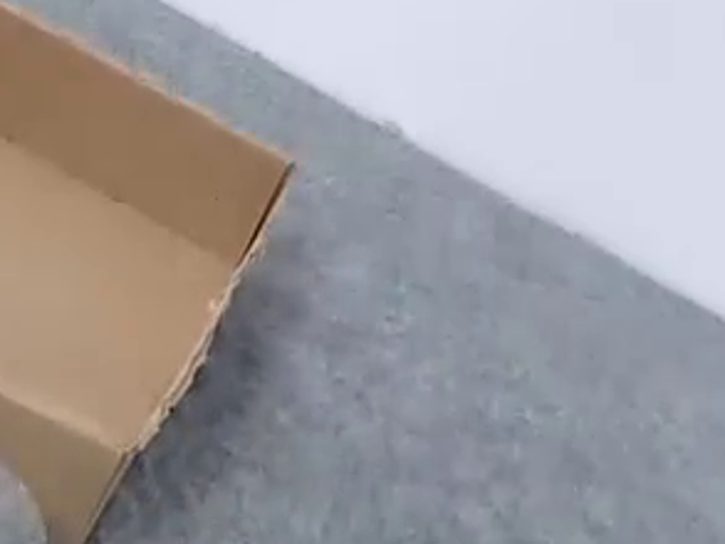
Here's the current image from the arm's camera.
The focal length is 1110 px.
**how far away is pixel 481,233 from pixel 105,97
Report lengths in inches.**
8.5 inches

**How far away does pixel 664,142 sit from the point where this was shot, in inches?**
23.9 inches

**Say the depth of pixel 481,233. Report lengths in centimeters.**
58.2 centimeters

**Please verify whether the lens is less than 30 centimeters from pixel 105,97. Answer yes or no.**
no

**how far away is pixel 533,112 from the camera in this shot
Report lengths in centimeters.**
61.7 centimeters

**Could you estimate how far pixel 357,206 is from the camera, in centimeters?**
54.6 centimeters

